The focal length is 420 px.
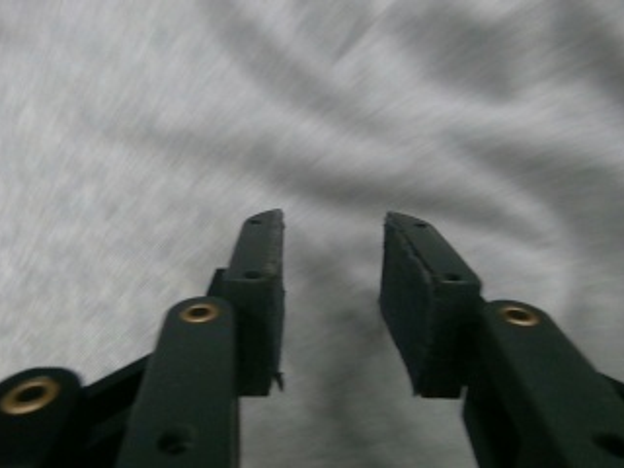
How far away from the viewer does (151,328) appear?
0.117 m

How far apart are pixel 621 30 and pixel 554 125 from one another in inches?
2.60

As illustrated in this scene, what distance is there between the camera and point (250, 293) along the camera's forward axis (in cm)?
7.7

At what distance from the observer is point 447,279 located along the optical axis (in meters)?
0.077

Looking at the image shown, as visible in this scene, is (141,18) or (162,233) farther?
(141,18)

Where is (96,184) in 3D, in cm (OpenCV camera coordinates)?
(-7.1, -1.6, 13.7)

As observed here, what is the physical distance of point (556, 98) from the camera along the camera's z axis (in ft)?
0.533

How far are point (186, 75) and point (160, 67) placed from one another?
1.1cm

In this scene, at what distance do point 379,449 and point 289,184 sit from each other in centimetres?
8.2

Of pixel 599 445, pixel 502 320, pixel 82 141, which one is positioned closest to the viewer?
pixel 599 445

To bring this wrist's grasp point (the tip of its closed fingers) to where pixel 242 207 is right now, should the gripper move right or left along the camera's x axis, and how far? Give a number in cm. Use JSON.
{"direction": "left", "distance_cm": 2.8}

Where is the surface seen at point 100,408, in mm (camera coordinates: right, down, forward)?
(-33, 27, 64)

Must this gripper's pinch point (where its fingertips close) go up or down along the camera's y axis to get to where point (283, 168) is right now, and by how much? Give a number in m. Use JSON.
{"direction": "up", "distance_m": 0.030}

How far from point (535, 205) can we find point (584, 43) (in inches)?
3.43

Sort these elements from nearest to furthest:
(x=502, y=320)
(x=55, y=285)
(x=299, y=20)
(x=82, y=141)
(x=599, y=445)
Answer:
(x=599, y=445) < (x=502, y=320) < (x=55, y=285) < (x=82, y=141) < (x=299, y=20)

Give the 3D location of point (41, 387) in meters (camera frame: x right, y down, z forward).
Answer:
(-0.040, 0.023, 0.060)

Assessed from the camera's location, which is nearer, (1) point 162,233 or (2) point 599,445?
(2) point 599,445

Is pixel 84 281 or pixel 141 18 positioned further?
pixel 141 18

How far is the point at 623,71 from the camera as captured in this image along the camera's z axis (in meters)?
0.170

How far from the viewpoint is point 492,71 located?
0.167 metres

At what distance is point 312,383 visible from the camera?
0.114 meters

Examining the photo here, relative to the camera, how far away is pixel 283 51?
0.534ft

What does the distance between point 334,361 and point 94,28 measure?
160 millimetres

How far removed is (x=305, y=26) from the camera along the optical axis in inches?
6.66

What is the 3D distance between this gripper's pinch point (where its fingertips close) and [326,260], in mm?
16

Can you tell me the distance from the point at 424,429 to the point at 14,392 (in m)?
0.083

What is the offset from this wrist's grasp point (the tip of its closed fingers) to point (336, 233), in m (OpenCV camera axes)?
(0.002, -0.009, 0.021)
